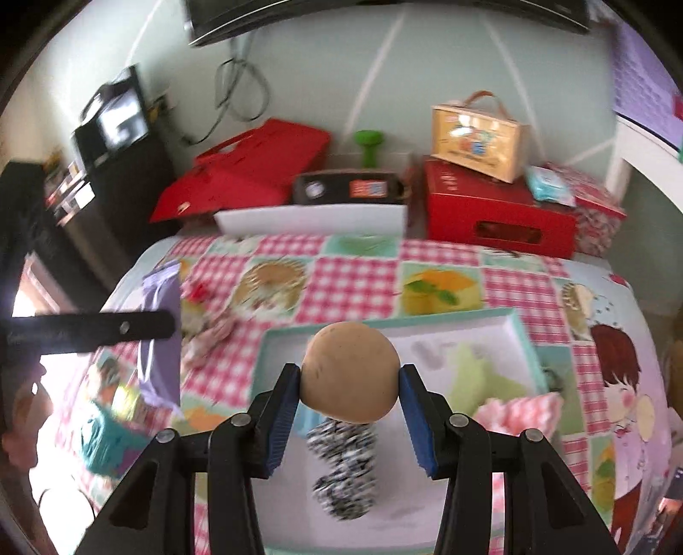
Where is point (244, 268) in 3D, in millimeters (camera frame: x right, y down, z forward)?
(-163, -17, 421)

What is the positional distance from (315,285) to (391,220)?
0.606 ft

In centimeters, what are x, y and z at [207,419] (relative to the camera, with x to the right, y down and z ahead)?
(-15.6, 16.0, 24.2)

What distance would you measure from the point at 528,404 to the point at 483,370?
0.074 metres

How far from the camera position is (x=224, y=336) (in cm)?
31.7

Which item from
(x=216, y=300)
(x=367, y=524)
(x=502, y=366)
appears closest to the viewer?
(x=367, y=524)

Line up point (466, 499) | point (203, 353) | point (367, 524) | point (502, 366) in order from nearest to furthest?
point (466, 499)
point (367, 524)
point (502, 366)
point (203, 353)

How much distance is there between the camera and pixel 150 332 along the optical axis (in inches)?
4.70

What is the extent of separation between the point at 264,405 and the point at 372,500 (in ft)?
0.480

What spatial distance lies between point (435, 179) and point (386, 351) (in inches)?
18.44

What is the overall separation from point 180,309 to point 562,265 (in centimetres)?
51.8

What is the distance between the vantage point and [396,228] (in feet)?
1.496

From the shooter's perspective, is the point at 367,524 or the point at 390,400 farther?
the point at 367,524

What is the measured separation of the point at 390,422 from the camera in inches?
8.65

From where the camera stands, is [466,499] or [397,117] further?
[397,117]

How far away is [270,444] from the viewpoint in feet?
0.220

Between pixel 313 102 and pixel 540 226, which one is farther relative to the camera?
pixel 313 102

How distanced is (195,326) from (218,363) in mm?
57

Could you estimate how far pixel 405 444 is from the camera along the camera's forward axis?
0.201 meters

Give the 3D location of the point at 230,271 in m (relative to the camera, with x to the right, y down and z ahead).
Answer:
(-0.190, -0.013, 0.422)

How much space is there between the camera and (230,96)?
607 millimetres

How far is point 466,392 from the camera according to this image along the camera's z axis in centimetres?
21.3

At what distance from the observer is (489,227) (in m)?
0.436
